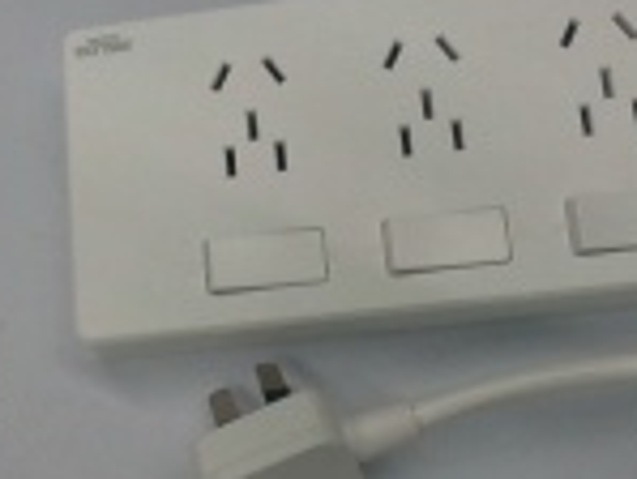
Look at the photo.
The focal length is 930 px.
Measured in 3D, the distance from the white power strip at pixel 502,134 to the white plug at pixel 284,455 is 3.7 in.
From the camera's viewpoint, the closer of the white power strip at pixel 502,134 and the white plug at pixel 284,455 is the white plug.
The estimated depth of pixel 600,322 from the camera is 9.8 in.
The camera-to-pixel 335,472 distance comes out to 8.4 in.
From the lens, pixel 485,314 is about 9.3 in away.
